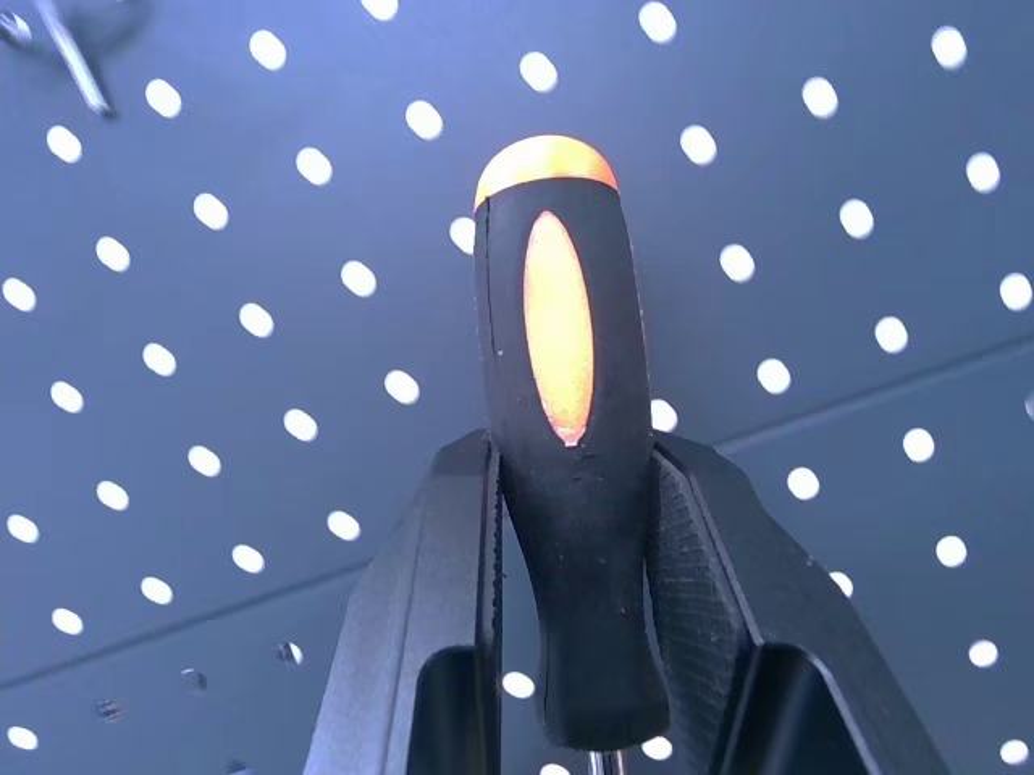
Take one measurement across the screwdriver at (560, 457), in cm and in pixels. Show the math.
Actual size ≈ 2.1 cm
Edges: (500, 464), (651, 447)
Size in the image = sqrt((651 - 500)^2 + (464 - 447)^2) = 152 px
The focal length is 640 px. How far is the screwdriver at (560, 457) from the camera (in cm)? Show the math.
Distance from the camera = focal length * actual size / size in the image = 640 * 2.1 / 152 = 8.8 cm
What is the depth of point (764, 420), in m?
0.14
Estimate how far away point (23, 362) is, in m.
0.15
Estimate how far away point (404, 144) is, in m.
0.14
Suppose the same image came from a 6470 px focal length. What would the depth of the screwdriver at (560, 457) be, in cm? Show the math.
Distance from the camera = focal length * actual size / size in the image = 6470 * 2.1 / 152 = 89.4 cm
